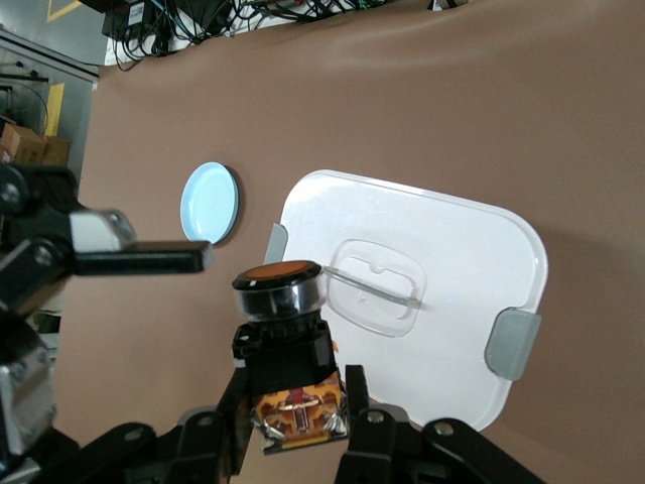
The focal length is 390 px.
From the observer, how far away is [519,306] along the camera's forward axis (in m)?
0.36

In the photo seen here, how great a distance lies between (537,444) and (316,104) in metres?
0.62

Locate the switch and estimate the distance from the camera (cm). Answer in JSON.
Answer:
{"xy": [284, 342], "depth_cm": 14.0}

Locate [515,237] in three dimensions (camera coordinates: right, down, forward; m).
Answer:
(0.179, -0.006, 0.365)

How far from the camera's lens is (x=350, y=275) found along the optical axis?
0.47 metres

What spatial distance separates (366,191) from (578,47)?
0.32 m

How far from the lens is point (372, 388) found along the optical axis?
0.44 meters

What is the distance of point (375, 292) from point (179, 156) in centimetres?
72.0

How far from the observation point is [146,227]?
3.307 ft

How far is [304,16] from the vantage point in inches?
28.83

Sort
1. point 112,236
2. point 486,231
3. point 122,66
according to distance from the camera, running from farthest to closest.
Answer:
point 122,66 > point 486,231 > point 112,236

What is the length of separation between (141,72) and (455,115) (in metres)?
0.93

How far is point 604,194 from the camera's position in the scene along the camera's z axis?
45.4cm

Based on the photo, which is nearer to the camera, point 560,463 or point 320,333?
point 320,333

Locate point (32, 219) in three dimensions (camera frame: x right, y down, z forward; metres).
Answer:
(-0.166, -0.014, 0.219)

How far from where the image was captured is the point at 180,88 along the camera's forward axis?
973 mm

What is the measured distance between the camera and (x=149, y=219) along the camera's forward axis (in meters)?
1.00

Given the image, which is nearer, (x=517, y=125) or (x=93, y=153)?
(x=517, y=125)
